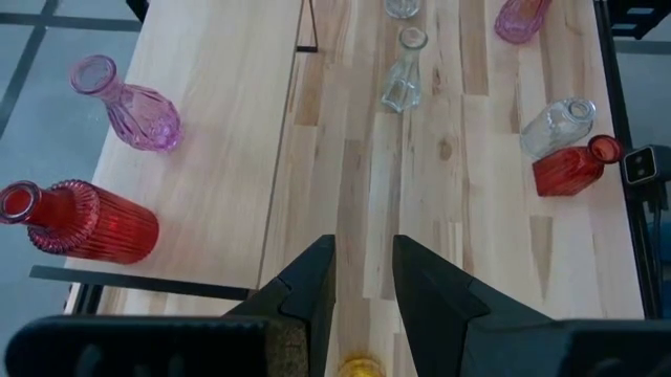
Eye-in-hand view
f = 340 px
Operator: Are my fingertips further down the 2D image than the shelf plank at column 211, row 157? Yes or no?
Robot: Yes
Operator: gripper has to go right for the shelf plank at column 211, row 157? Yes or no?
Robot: No
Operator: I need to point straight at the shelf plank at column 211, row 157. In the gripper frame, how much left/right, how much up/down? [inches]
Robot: left 5.8 / down 1.4
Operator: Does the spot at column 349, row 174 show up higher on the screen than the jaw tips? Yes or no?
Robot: Yes
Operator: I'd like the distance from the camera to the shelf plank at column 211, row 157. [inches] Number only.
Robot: 14.3
